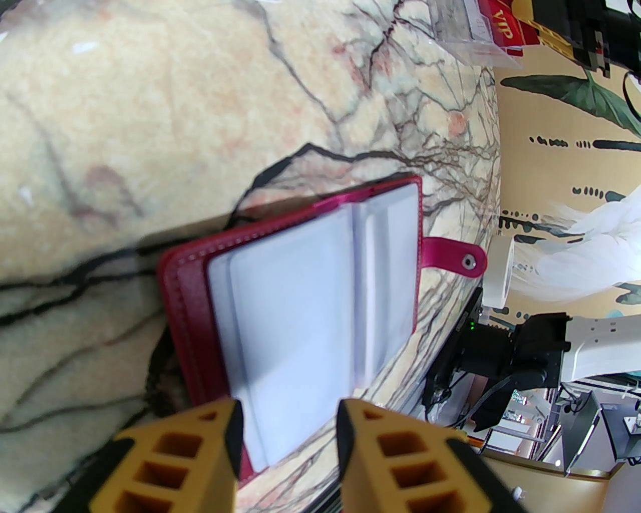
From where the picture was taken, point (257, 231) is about 93mm away.
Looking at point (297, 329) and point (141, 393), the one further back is point (297, 329).
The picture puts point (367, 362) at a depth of 153mm.
